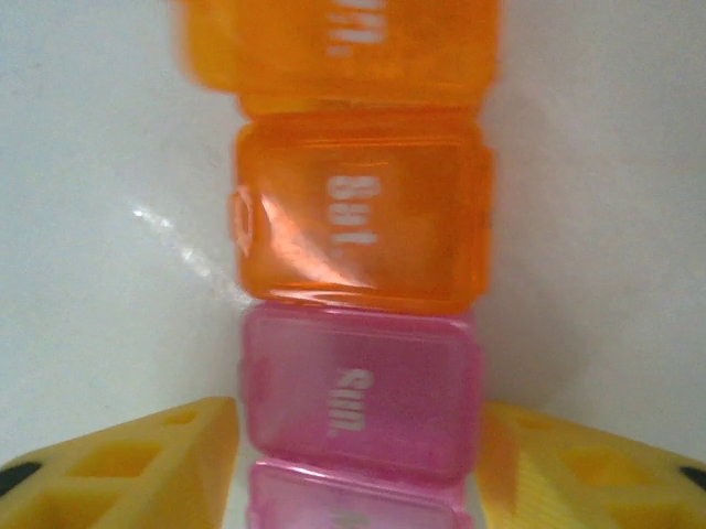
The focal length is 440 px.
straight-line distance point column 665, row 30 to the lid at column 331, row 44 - 6.0 centimeters
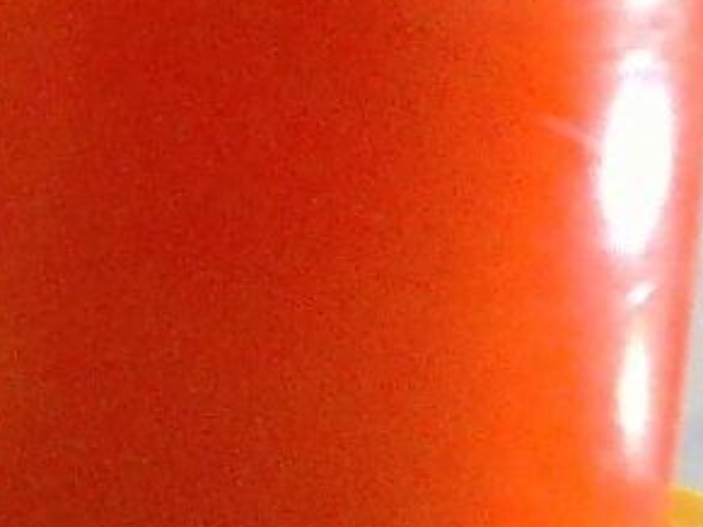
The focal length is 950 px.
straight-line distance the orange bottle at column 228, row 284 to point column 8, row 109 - 1.4 centimeters
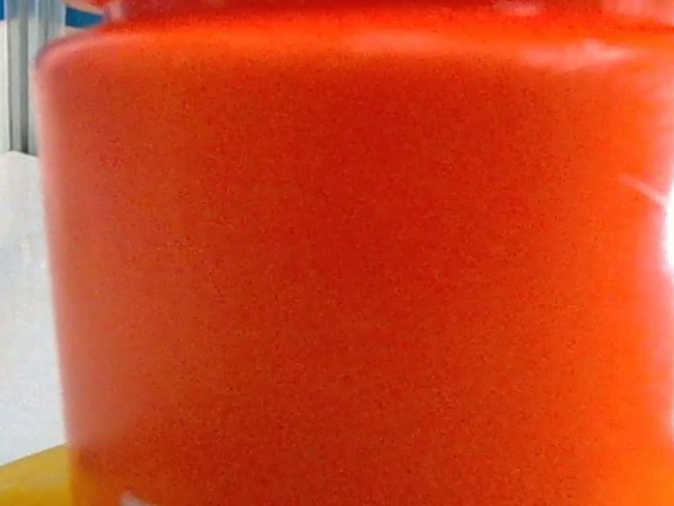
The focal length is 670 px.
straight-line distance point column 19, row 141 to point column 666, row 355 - 77.0 centimeters
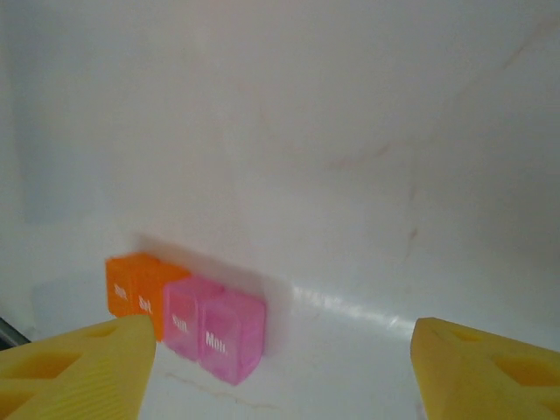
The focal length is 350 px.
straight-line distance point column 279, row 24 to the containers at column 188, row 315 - 14.8 centimeters
